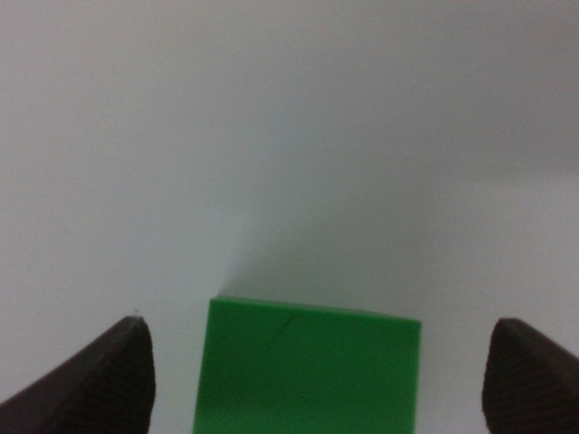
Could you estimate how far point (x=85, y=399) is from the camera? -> 0.09m
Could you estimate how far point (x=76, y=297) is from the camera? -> 0.16m
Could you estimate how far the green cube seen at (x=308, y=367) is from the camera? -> 0.14m
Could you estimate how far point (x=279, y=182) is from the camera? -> 0.17m
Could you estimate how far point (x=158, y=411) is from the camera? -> 0.16m
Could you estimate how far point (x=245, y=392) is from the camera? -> 0.13m
